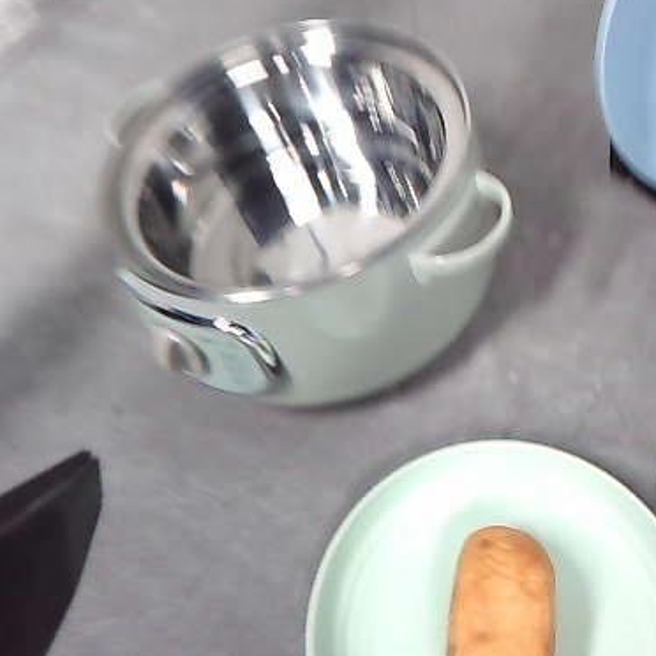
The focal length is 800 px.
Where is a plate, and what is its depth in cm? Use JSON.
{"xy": [630, 637], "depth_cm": 40.4}
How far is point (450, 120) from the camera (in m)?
0.48
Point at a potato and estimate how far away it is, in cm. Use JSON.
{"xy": [499, 633], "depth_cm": 37.7}
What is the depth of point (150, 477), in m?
0.53
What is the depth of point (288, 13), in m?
0.84
